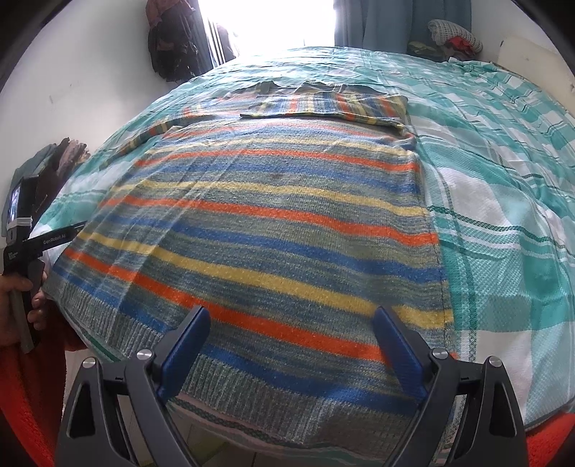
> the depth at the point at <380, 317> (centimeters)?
10.3 cm
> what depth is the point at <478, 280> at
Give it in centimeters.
10.8 cm
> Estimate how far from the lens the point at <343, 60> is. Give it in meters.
0.644 m
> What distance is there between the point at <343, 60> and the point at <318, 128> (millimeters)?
760 mm
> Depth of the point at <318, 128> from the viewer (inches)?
9.4 in
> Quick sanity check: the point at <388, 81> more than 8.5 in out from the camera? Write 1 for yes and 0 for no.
1
